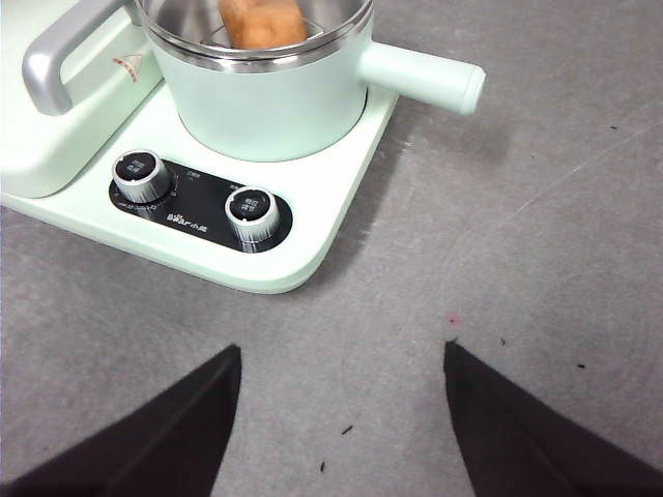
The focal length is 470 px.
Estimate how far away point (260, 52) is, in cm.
27.2
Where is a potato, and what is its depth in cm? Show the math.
Pixel: (261, 21)
Edge pixels: (225, 24), (306, 24)
Apparent size = 306 − 225 = 81 px
True size ≈ 5.8 cm
Depth = focal length × true size ÷ apparent size = 470 × 5.8 ÷ 81 = 33.7 cm
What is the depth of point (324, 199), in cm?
33.1
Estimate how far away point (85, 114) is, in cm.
33.0
